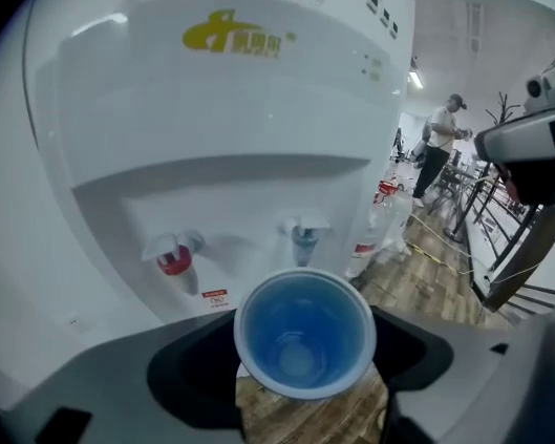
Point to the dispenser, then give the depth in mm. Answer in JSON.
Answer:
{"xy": [246, 101], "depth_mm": 80}

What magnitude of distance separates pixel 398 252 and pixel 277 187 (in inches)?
52.59

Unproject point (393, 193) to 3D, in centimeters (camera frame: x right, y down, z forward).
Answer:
(71.2, -18.8, 81.9)

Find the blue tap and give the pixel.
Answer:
(305, 236)

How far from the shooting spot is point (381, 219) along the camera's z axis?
0.734 metres

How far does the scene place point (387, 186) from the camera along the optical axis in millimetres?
811

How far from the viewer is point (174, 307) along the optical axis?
7.38 inches

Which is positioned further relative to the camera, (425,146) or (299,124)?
(425,146)

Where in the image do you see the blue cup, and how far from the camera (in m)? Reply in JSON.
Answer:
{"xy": [303, 333], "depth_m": 0.105}

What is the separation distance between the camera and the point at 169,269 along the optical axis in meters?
0.103

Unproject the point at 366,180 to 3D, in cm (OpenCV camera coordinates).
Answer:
(9.0, -4.5, 14.5)

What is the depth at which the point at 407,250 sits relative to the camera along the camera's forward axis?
104.9cm

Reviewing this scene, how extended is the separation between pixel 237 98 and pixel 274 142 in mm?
34

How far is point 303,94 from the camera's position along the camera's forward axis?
8.6 centimetres

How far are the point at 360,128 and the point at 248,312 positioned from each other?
156mm

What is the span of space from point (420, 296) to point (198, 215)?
1222 mm

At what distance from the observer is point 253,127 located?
3.52 inches

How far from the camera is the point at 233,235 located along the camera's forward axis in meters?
0.166

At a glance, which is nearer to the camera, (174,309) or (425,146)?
(174,309)

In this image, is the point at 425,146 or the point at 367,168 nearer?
the point at 367,168
